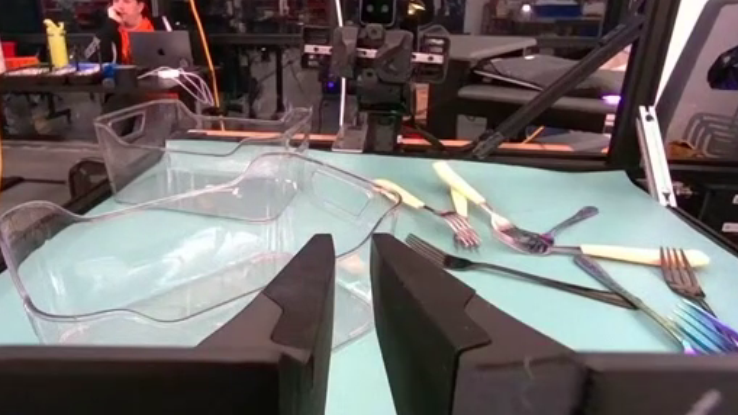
(1) Figure out whether the dark fork at (589, 293) lies left or right of the hand.
Solution: Right
(2) To point my fingers straight at the dark fork at (589, 293), up or down in my image?
Solution: Down
(3) How far forward of the tool tip is the dark fork at (589, 293), along the tool axis?
Solution: Around 25.7 cm
